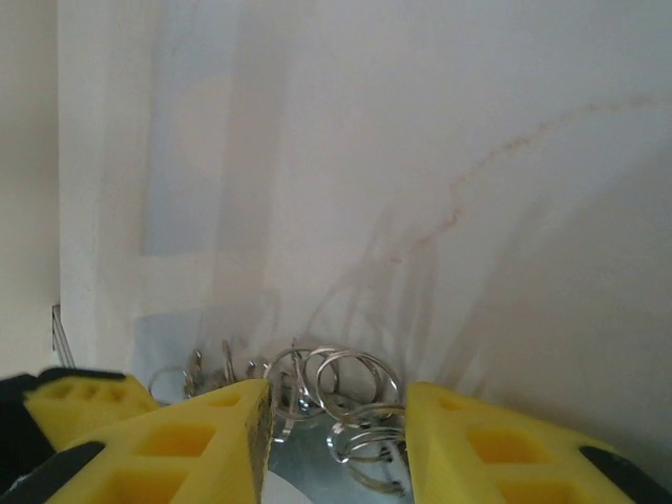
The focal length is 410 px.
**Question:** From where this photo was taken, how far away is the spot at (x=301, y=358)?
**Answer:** 13.7 centimeters.

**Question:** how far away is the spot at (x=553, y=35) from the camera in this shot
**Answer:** 7.3 centimeters.

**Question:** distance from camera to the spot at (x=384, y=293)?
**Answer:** 10.8 centimeters.

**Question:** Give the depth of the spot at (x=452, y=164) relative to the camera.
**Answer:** 9.1 centimeters.

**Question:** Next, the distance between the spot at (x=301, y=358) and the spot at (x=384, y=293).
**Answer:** 4.5 centimeters.

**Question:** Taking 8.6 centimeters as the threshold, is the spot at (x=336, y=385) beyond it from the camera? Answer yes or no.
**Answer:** Yes.

